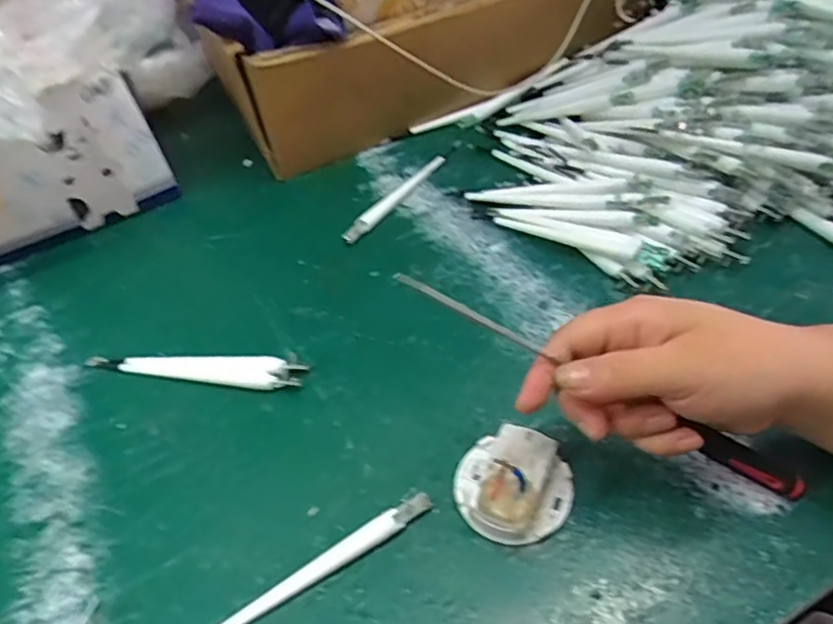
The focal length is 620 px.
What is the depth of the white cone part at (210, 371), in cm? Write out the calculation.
Edges: (90, 367), (310, 367)
Physical span ~ 14.9 cm
Span in the image = 310 - 90 = 220 px
Depth = focal length * physical span / span in the image = 620 * 14.9 / 220 = 42.0 cm
